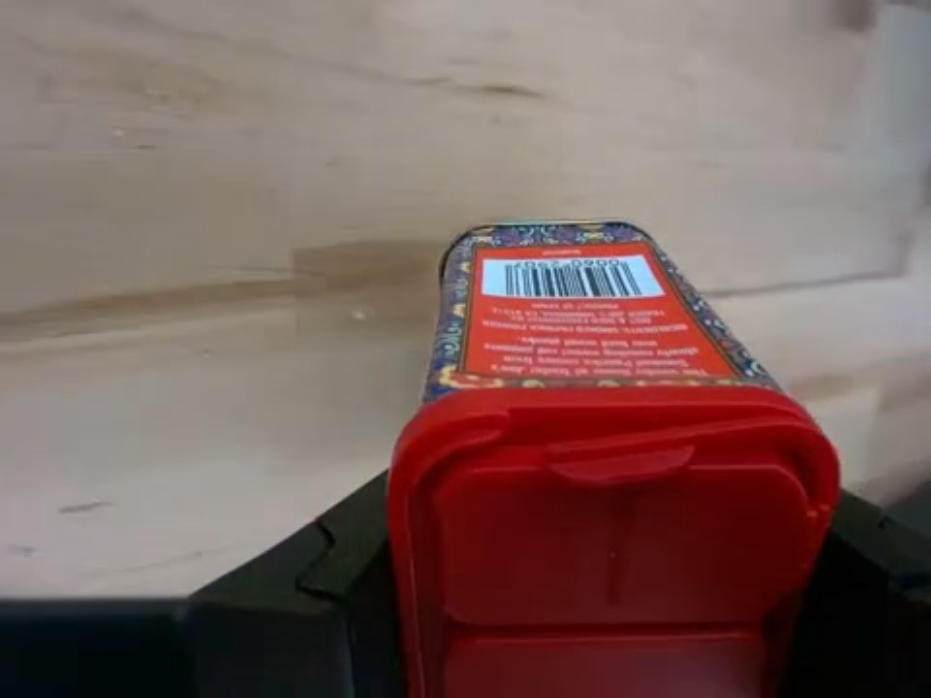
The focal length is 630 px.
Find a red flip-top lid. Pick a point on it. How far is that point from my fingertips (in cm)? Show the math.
Where the fingertips would meet: pixel (576, 465), depth ≈ 11.0 cm
Red flip-top lid: pixel (609, 512), depth ≈ 6.3 cm
Ahead = object depth - fingertip depth = 6.3 - 11.0 = -4.7 cm
Right of the fingertips ≈ -0.1 cm
Down from the fingertips ≈ -0.3 cm
Distance = √(ahead² + right² + down²) = √((-4.7)² + (-0.1)² + (-0.3)²) = 4.7 cm
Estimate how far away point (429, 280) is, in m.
0.150
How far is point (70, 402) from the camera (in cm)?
12.4
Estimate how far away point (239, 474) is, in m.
0.143
